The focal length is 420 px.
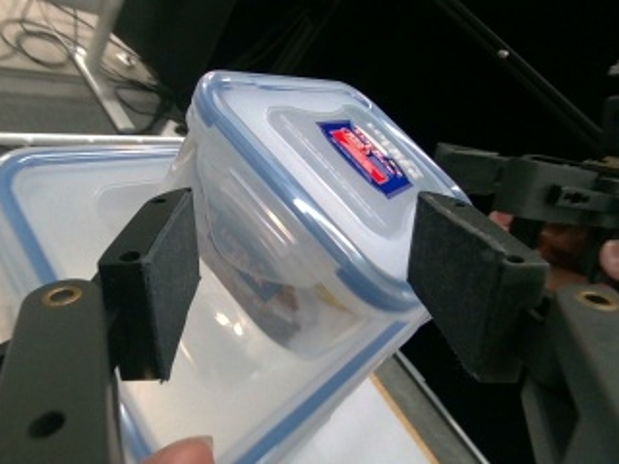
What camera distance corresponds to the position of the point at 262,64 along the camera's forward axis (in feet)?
5.487

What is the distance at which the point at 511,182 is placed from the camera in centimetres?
17.9

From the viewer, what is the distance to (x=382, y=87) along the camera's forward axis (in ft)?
4.588

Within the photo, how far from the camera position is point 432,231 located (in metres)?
0.103

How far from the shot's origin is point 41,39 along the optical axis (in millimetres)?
1807

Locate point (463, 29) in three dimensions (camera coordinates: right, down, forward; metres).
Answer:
(0.423, -0.559, 1.192)

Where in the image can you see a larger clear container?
(60, 203)

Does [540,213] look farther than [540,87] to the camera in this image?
No

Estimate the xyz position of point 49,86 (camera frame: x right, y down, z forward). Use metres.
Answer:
(-1.071, -0.602, 1.641)

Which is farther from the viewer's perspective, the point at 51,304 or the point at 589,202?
the point at 589,202

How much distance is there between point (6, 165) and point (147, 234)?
3.10 inches

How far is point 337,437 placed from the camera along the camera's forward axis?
1.574 ft

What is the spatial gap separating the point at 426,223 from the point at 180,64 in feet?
6.651

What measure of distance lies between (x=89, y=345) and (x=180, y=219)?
41mm

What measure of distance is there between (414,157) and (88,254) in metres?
0.140

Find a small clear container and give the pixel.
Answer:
[302,165]

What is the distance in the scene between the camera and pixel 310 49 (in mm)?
1535

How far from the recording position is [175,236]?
3.52 inches

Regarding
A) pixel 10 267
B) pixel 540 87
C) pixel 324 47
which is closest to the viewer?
pixel 10 267
